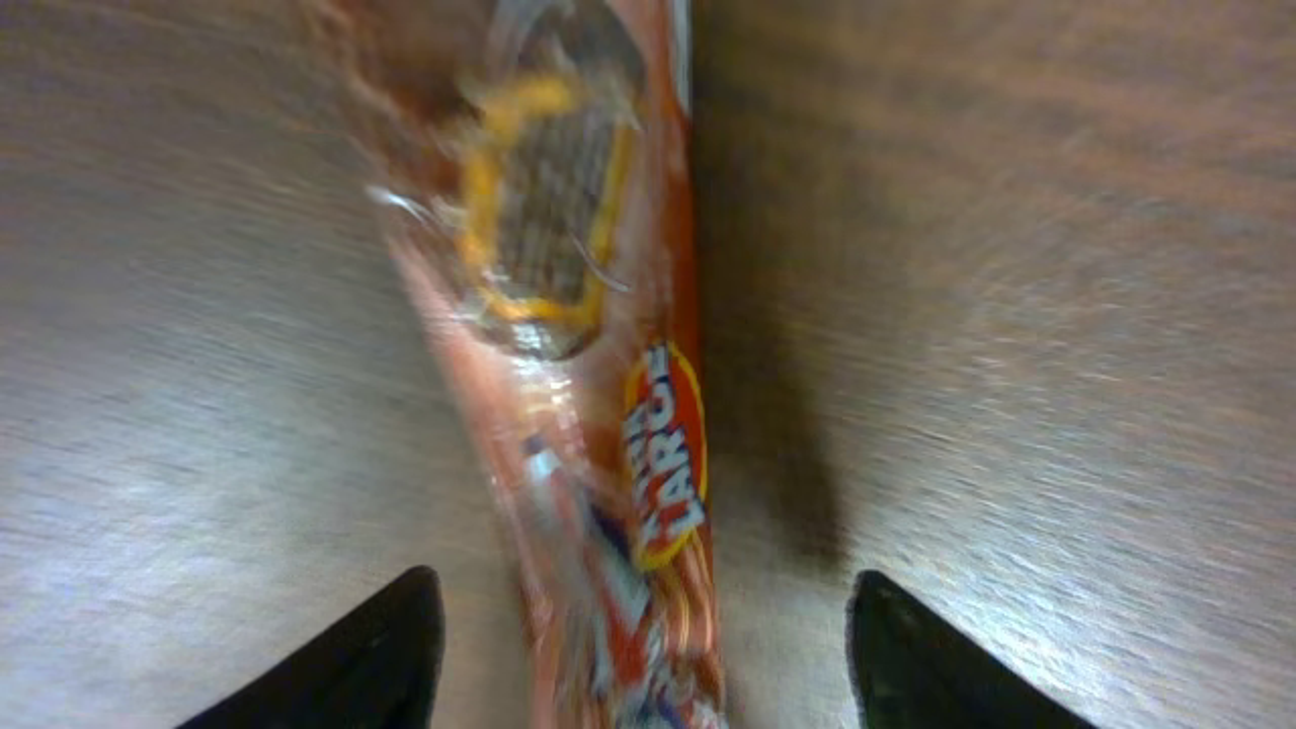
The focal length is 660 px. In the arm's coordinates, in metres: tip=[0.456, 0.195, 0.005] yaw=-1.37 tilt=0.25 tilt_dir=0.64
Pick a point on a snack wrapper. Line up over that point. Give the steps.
Snack wrapper: pixel (519, 94)
Spot straight below the gripper: (640, 603)
Error right in the image ~ -0.015 m
Error up in the image ~ 0.069 m
Image right, in the arm's axes = (cos(yaw), sin(yaw)) = (cos(-1.37), sin(-1.37)) = (0.199, -0.980)
Image up, in the arm's axes = (-sin(yaw), cos(yaw)) = (0.980, 0.199)
Move = error right * image right + error up * image up = -0.015 * (0.199, -0.980) + 0.069 * (0.980, 0.199) = (0.065, 0.028) m
Goal = tip + move = (0.456, 0.195) + (0.065, 0.028) = (0.521, 0.223) m
Length of the move = sqrt(0.065**2 + 0.028**2) = 0.071 m
Lined up before the move (within 0.02 m)? 0.071 >= 0.02, so no
